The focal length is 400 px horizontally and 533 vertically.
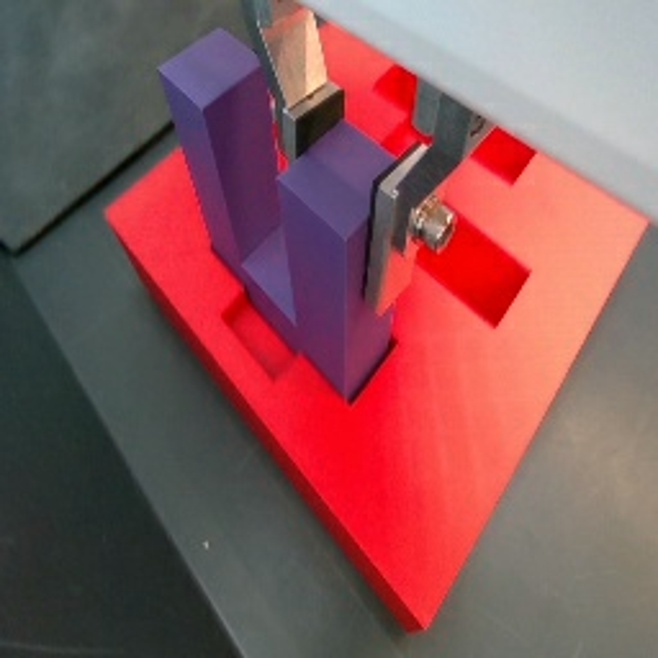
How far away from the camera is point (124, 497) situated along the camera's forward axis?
0.205 m

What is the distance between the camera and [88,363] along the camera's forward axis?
25.6 cm

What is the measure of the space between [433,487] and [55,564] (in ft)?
0.467

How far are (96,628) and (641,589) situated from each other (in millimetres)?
234

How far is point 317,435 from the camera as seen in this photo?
0.172m

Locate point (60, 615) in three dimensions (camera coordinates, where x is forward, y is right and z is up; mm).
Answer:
(130, -85, -70)

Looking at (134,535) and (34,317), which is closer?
(134,535)

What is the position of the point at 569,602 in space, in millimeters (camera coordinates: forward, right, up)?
(187, 117, -96)

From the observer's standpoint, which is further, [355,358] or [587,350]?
[587,350]

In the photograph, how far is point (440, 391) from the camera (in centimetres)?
17.7

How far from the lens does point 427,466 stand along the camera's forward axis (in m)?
0.164

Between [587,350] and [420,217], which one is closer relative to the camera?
[420,217]

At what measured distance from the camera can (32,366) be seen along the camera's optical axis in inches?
8.72

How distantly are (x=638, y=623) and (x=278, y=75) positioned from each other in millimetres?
232

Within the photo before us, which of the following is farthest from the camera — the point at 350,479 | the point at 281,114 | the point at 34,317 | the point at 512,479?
the point at 34,317

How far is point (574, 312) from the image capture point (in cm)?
18.8

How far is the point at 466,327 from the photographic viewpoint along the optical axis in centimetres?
18.9

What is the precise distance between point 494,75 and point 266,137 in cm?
13.2

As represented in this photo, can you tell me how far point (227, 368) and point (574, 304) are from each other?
0.543 feet

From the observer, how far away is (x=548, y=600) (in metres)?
0.188

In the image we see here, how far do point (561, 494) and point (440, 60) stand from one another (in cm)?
19.7

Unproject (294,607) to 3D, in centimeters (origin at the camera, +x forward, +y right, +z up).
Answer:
(19.3, -1.3, -10.0)

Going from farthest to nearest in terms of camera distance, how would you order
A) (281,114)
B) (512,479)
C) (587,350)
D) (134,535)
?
(587,350), (512,479), (134,535), (281,114)
